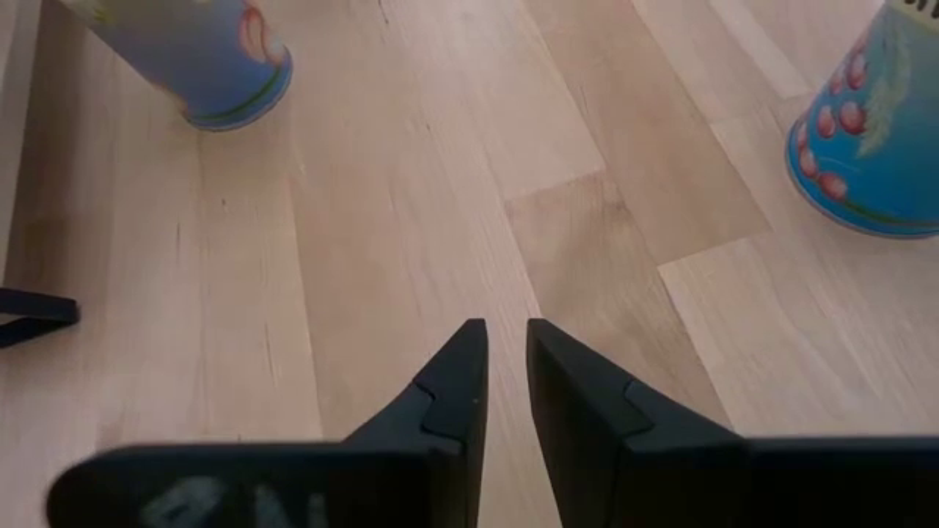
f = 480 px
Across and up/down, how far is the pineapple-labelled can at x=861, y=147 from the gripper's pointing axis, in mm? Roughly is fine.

119 mm right; 37 mm up

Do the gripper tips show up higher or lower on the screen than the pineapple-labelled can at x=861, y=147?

lower

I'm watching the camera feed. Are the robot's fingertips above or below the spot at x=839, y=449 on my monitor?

above

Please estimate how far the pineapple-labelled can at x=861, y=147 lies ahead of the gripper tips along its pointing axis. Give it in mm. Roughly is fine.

63 mm

